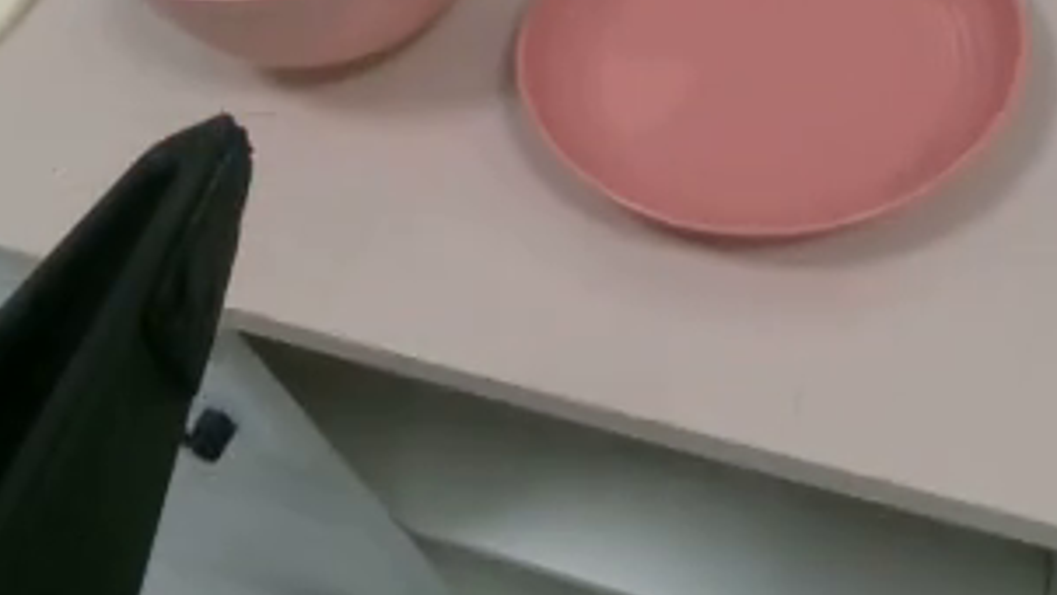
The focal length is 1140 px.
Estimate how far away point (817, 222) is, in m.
0.340
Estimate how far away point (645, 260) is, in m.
0.362
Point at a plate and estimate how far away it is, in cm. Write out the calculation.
Location: (771, 29)
Edge pixels: (519, 50), (1023, 50)
Span in pixels = 1023 - 519 = 504 px
True span ≈ 16.9 cm
Depth = focal length · true span / span in pixels = 1140 · 16.9 / 504 = 38.2 cm
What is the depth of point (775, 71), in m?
0.400
